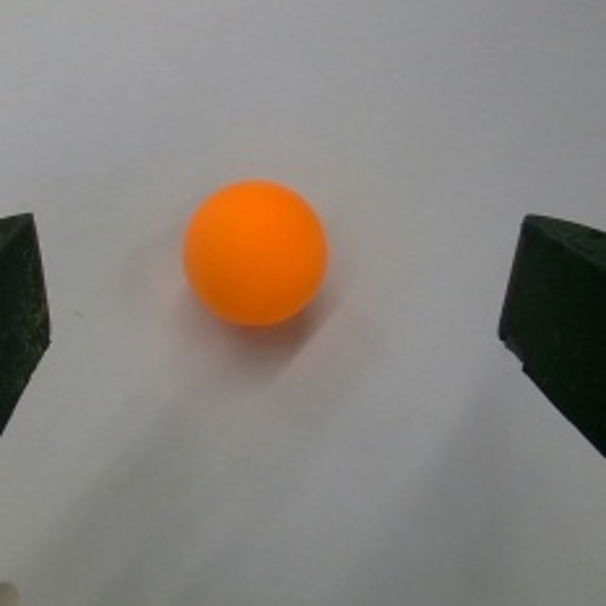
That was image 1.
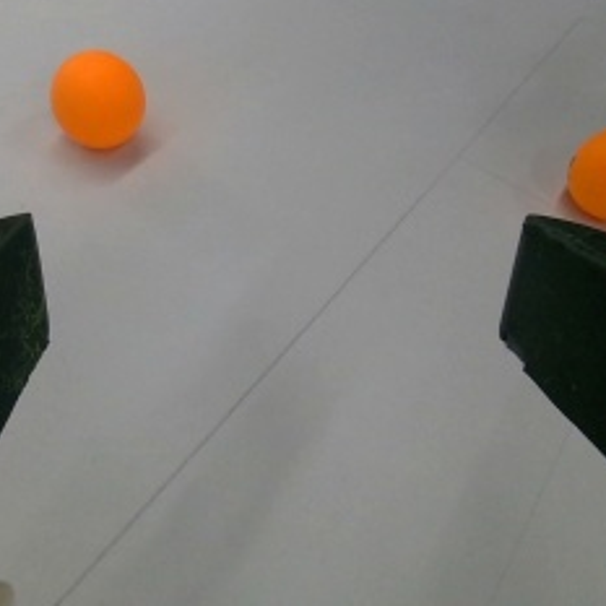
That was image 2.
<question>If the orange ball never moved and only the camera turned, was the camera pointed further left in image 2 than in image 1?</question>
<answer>no</answer>
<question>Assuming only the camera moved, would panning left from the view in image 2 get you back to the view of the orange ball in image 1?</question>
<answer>yes</answer>
